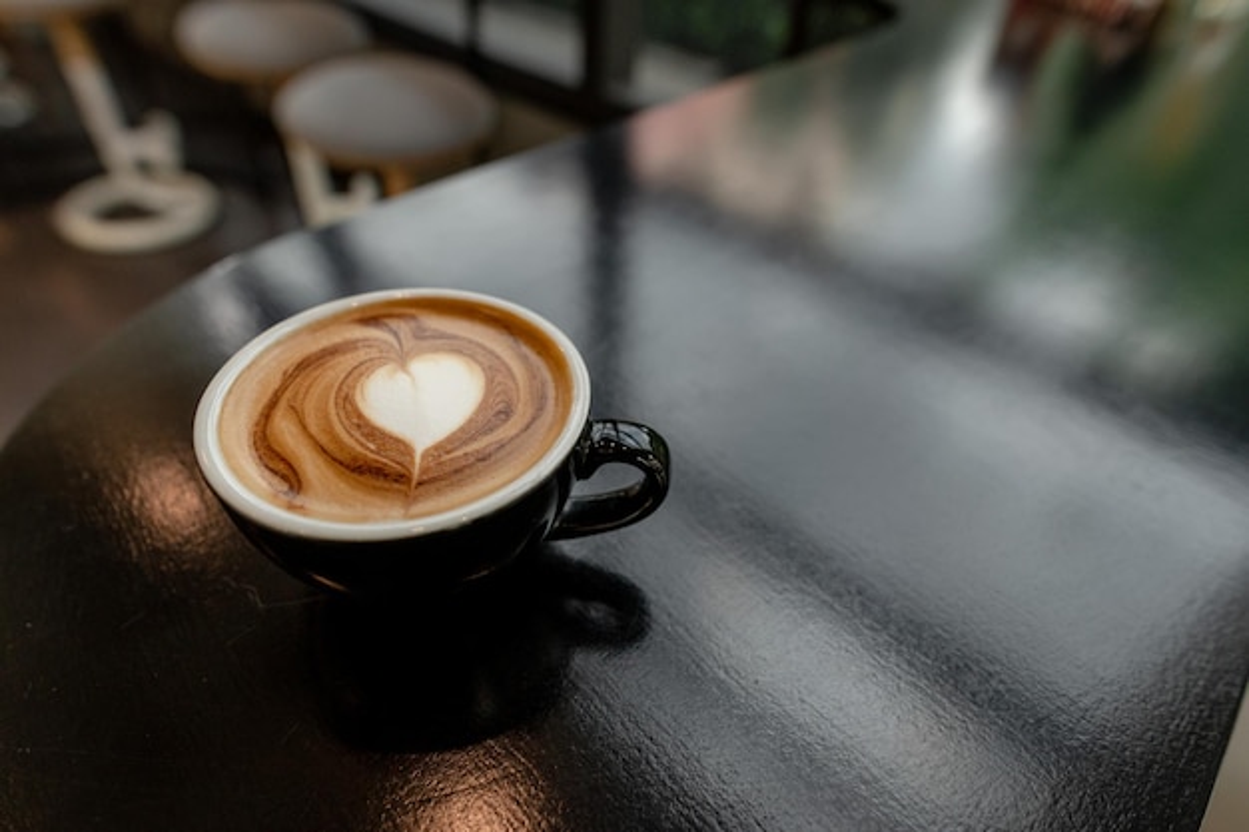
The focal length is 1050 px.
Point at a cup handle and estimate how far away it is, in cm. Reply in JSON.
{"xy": [623, 497], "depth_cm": 30.3}
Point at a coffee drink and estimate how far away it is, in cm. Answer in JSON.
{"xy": [394, 408], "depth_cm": 29.7}
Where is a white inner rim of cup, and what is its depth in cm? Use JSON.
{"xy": [402, 525], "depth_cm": 25.3}
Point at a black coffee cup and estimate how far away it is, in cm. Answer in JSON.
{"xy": [449, 529], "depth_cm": 25.5}
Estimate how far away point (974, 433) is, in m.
0.369
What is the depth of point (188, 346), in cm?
39.4
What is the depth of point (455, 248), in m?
0.452
